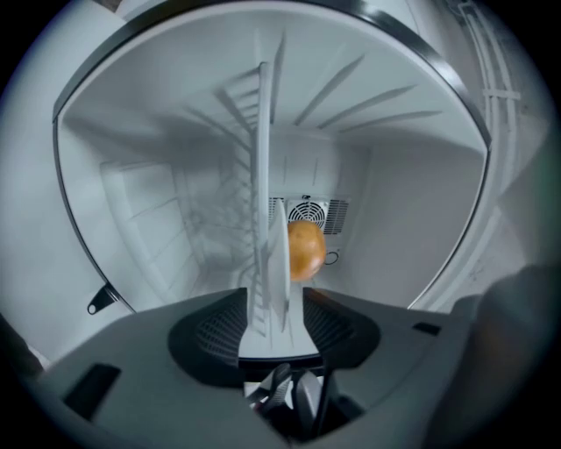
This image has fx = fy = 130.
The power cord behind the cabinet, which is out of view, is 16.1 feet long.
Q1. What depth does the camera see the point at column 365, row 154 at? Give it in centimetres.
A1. about 22.9 cm

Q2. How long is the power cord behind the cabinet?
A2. The power cord is 16.1 feet long.

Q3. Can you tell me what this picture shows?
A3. A fisheye view from a gripper with dark fingers shows it facing into a white, box-like space with a white rack, a round orange object and a fan grille at the back.

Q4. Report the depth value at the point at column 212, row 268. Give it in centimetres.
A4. about 33.2 cm

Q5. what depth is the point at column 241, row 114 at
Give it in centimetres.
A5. about 13.3 cm

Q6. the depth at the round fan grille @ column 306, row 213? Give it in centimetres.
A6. about 27.1 cm

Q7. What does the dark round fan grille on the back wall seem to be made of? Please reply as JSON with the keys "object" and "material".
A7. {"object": "fan grille", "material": "plastic or metal"}

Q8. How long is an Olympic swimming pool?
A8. An Olympic swimming pool is 50 meters long.

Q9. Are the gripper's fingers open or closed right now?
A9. The gripper's fingers are open, with a gap between them.

